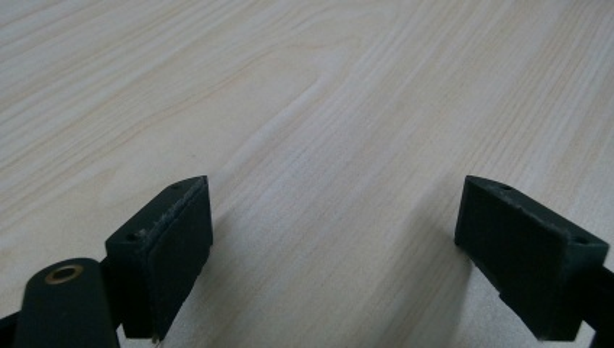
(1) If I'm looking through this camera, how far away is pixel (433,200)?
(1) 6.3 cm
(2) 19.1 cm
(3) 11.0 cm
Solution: 3
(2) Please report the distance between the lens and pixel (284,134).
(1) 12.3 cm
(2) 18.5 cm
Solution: 1
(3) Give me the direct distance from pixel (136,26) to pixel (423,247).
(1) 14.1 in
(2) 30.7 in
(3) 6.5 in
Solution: 3
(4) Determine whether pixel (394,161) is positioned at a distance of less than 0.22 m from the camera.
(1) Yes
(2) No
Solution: 1
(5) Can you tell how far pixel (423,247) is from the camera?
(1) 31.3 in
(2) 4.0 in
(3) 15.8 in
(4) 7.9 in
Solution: 2
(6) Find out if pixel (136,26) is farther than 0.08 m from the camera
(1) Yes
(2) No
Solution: 1
